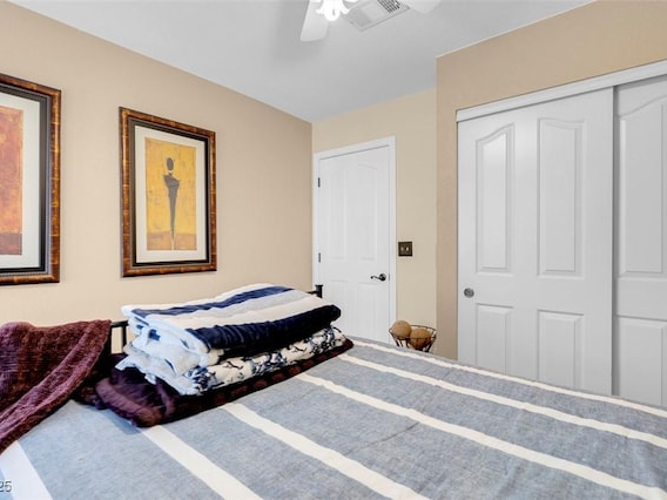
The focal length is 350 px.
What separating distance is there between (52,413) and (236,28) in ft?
6.74

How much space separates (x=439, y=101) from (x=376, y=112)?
2.59ft

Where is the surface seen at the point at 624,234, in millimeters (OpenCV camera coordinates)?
(1500, -82, 1870)

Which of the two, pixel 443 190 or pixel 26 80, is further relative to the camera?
pixel 443 190

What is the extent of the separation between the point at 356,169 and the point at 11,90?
238cm

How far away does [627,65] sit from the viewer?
182cm

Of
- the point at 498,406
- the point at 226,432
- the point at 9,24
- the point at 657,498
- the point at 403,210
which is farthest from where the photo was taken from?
the point at 403,210

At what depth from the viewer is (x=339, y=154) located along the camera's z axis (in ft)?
10.9

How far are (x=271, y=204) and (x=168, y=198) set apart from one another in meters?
0.96

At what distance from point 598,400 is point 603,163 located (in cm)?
133

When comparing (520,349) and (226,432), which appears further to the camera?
(520,349)

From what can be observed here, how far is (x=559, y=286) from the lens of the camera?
2.02 m

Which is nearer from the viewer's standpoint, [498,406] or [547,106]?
[498,406]

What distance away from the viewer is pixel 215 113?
8.71ft

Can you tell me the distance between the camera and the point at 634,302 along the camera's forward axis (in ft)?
6.06

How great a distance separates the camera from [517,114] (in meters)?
2.14

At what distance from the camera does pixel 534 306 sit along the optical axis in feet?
6.86

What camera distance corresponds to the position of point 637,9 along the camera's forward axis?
1787mm

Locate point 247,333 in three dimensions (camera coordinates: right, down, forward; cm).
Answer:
(-30, 29, 121)

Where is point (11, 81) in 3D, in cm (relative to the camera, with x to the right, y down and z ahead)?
(-161, -84, 169)

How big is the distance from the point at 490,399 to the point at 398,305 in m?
1.84

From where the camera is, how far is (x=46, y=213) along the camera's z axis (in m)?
1.81

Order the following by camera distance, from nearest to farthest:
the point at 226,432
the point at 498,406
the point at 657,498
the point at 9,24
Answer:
1. the point at 657,498
2. the point at 226,432
3. the point at 498,406
4. the point at 9,24
